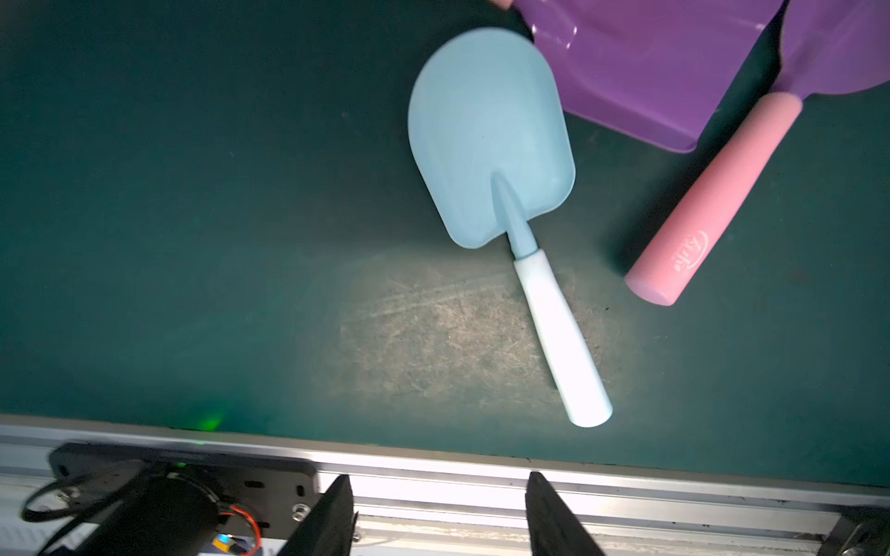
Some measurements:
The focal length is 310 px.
Q1. If the pink handle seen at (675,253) were spun around to face directly toward the light blue shovel, which side of the picture would it be facing, left or right? Answer in JSON.
A1. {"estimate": "left"}

Q2. To slide the pink handle away from the light blue shovel, which way do I push it, right or left, from the camera's view? Answer in JSON.
A2. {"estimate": "right"}

